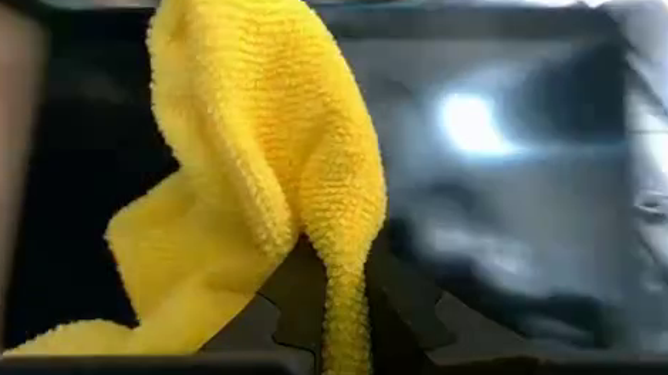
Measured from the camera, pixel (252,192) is 9.6 centimeters away.
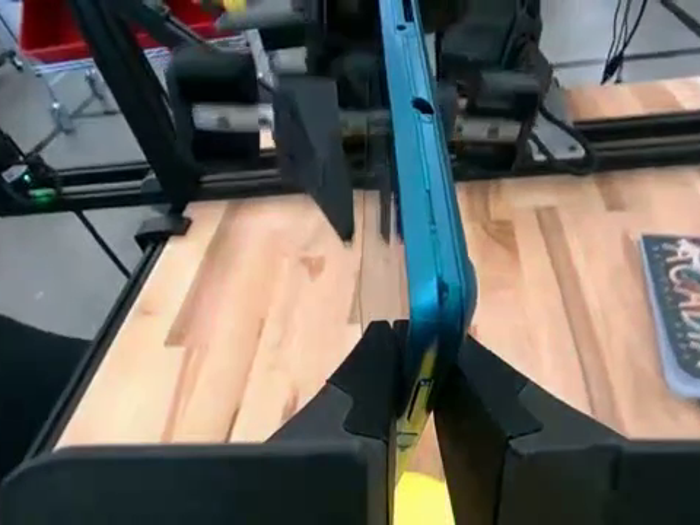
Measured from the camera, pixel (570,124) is 51.3 centimeters away.
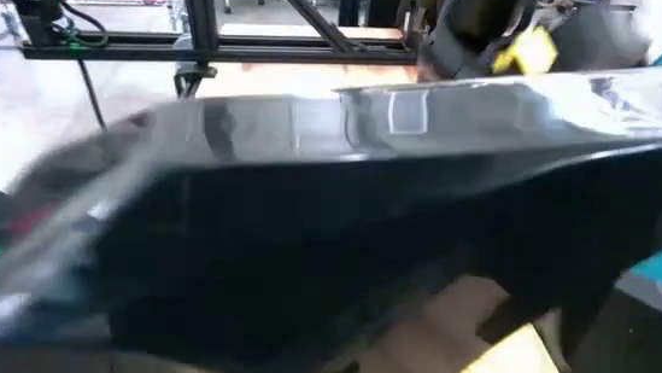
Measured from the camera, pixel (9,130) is 191.6 centimeters away.
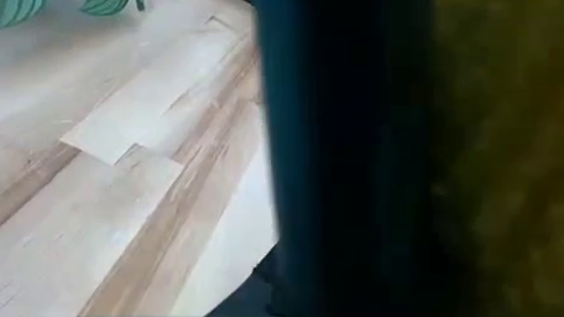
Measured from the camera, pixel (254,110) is 41.6 centimeters away.
